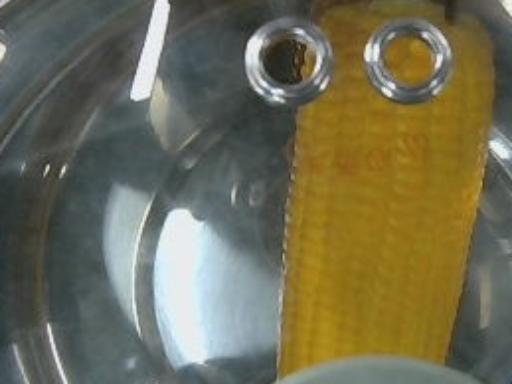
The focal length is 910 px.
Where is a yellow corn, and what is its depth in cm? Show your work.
Location: (388, 175)
Edges: (291, 179), (475, 203)
Span in the image = √((475 - 291)² + (203 - 179)²) = 186 px
Physical span ≈ 4.8 cm
Depth = focal length × physical span / span in the image = 910 × 4.8 / 186 = 23.5 cm
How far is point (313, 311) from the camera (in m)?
0.24
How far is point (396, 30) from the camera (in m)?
0.21
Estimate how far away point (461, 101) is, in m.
0.22
